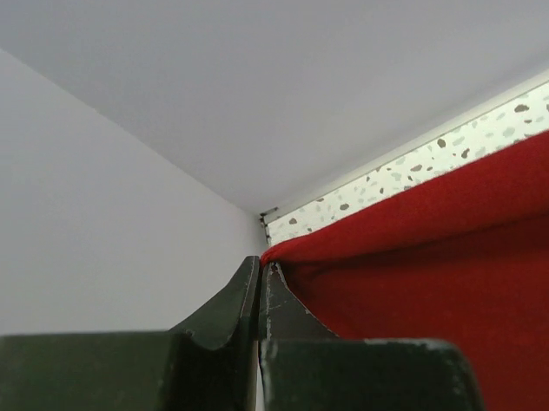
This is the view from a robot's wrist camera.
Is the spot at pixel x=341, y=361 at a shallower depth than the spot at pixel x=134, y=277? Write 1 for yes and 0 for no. 1
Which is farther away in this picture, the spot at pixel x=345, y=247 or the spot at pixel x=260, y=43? spot at pixel x=260, y=43
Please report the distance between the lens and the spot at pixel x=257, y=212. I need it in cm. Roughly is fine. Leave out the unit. 77
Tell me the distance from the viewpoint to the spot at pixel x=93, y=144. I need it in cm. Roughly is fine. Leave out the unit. 48
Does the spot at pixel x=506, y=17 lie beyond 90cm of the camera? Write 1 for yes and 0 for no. 0
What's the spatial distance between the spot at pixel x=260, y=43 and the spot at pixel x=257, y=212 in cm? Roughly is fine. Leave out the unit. 39
